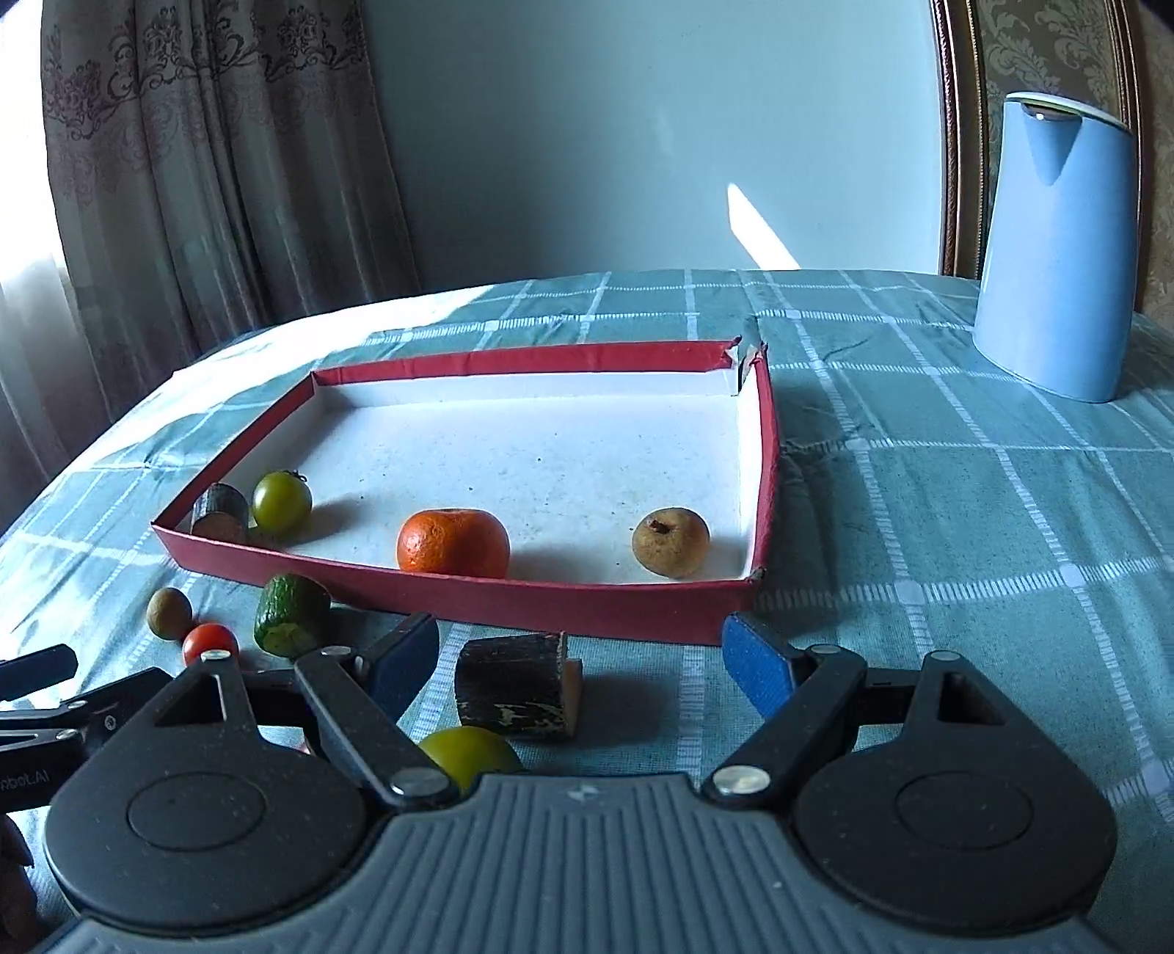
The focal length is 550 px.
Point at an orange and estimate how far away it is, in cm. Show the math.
Position in the image: (438, 541)
Endpoints: (398, 537), (509, 545)
Span in pixels = √((509 - 398)² + (545 - 537)²) = 111 px
True span ≈ 4.3 cm
Distance from the camera = focal length × true span / span in pixels = 550 × 4.3 / 111 = 21.3 cm
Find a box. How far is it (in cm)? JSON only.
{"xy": [569, 442], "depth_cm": 30.5}
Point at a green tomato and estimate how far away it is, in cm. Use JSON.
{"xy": [283, 501], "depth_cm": 25.9}
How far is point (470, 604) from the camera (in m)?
0.196
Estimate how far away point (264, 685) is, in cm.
8.1
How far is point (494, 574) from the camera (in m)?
0.204
